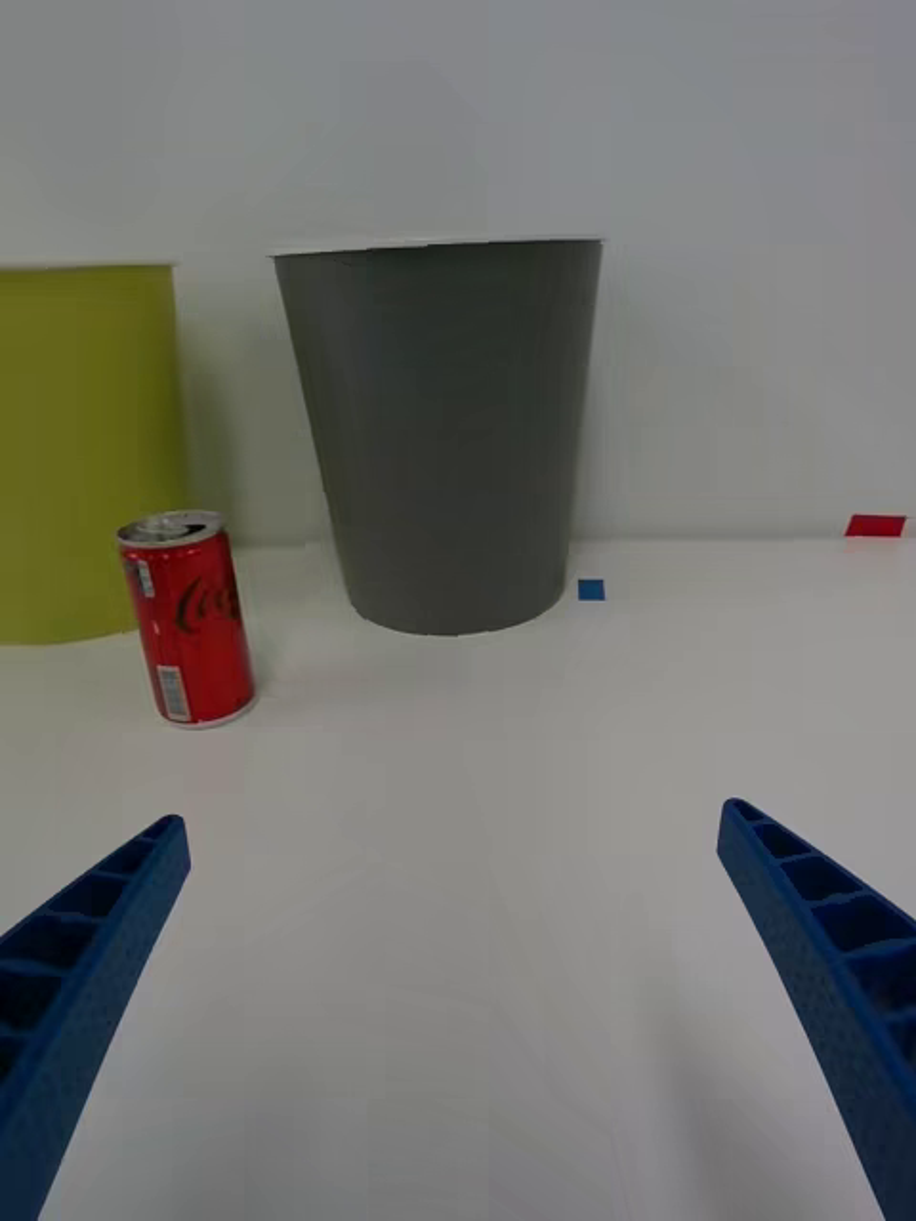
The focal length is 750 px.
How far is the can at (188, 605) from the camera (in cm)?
38.9
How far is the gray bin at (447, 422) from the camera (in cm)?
43.4
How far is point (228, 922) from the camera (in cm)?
27.4
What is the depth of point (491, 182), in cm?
52.3
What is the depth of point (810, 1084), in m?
0.210
